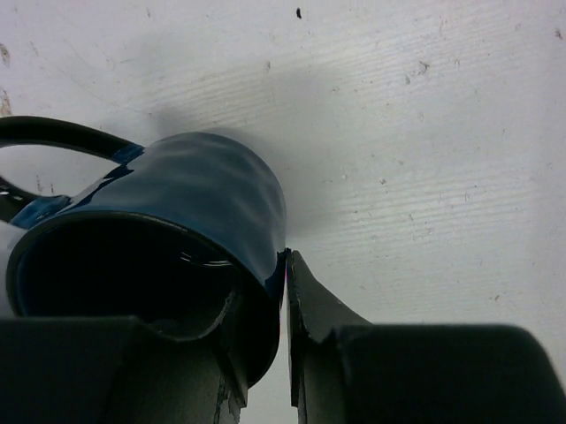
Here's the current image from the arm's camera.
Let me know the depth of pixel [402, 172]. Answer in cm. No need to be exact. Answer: 18 cm
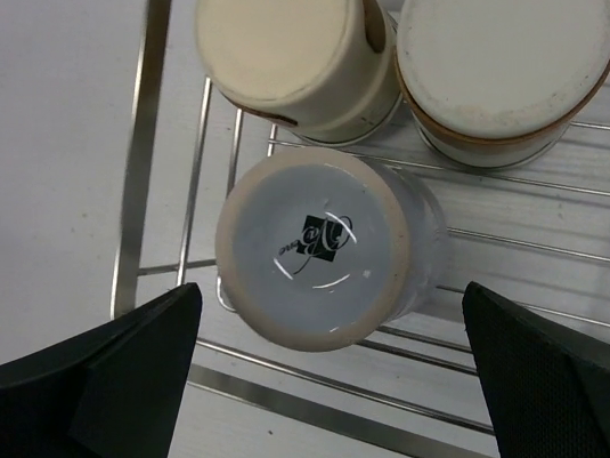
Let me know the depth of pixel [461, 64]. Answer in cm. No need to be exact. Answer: 13 cm
